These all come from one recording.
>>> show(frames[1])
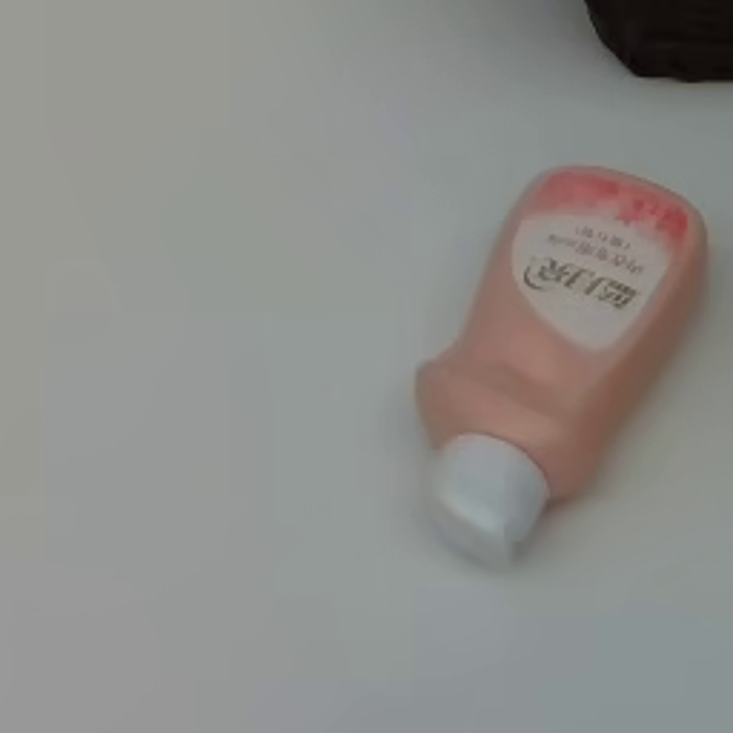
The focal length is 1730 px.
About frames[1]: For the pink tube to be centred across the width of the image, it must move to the left.
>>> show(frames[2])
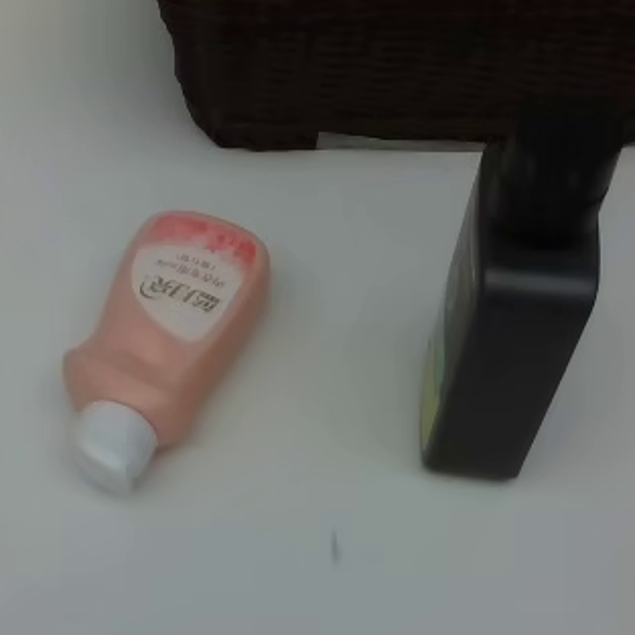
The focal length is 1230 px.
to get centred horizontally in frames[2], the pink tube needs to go right.
